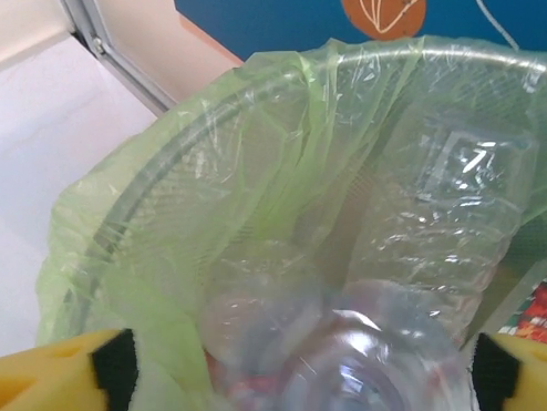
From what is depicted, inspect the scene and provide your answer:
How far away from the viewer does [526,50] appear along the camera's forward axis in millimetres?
193

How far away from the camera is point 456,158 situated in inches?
7.46

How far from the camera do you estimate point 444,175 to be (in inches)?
7.59

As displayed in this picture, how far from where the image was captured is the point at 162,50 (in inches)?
20.45

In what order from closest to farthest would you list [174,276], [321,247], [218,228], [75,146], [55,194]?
[174,276] < [218,228] < [321,247] < [55,194] < [75,146]

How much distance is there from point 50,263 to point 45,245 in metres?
0.353

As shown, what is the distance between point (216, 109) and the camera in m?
0.163

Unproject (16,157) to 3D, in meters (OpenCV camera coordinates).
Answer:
(-0.288, -0.054, 0.501)

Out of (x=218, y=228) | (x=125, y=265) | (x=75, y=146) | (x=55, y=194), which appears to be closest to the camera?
(x=125, y=265)

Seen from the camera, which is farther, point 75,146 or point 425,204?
point 75,146

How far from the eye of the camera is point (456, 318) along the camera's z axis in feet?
0.651

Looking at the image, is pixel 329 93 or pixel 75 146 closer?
pixel 329 93

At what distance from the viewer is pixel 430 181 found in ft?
0.644

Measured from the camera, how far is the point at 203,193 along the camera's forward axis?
0.167 meters

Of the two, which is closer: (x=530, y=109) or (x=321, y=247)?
(x=530, y=109)

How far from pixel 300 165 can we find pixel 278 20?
167mm

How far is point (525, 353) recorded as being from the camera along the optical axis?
0.076m

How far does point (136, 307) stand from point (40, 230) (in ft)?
1.203

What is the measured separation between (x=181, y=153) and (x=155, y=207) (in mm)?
21

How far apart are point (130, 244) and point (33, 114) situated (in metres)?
0.473

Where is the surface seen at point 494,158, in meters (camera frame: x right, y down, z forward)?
(0.096, -0.020, 0.184)

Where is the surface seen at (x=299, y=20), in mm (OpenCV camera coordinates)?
(18, -130, 301)

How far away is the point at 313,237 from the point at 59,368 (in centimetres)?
19.2
